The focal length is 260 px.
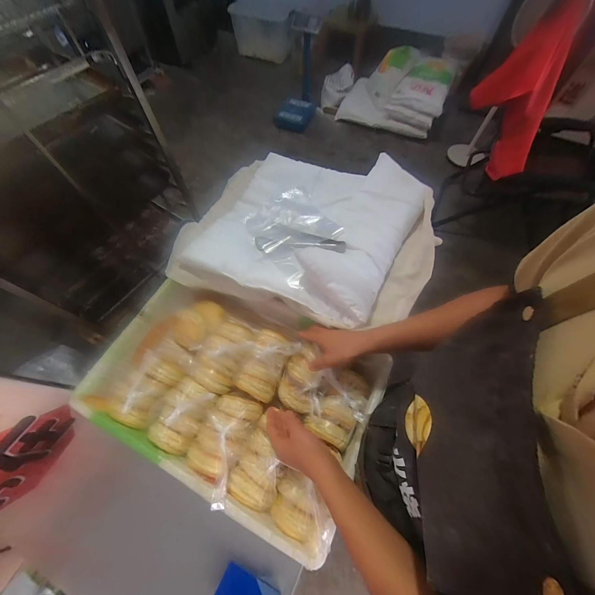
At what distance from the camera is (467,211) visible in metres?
1.72

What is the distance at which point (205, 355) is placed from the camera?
617 millimetres

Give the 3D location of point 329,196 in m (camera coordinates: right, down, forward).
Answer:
(0.094, -0.292, 0.750)

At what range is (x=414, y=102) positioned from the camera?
6.931 feet

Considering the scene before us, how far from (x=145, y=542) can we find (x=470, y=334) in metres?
1.61

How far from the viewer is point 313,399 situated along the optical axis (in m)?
0.58

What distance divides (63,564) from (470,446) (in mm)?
1466

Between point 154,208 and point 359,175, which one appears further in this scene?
point 154,208

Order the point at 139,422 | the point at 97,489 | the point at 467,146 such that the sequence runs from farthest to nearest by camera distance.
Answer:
the point at 467,146 → the point at 97,489 → the point at 139,422

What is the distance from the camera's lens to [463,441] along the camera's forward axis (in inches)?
10.05

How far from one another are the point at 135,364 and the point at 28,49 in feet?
3.21

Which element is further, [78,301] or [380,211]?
[78,301]

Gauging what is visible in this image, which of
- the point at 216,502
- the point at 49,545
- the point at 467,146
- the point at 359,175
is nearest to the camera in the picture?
the point at 216,502

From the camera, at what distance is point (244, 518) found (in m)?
0.47

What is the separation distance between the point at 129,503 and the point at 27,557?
0.37 m

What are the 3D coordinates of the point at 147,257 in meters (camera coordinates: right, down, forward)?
(-0.719, -0.189, 1.236)

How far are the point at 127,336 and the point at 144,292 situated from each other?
622 mm

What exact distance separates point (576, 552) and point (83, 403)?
74.3 centimetres

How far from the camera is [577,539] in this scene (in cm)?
15.0

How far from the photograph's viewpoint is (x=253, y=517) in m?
0.47

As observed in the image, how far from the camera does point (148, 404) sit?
57.7 cm

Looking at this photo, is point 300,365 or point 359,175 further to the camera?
point 359,175

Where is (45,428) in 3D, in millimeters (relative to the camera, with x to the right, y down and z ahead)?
(-697, 364, 716)
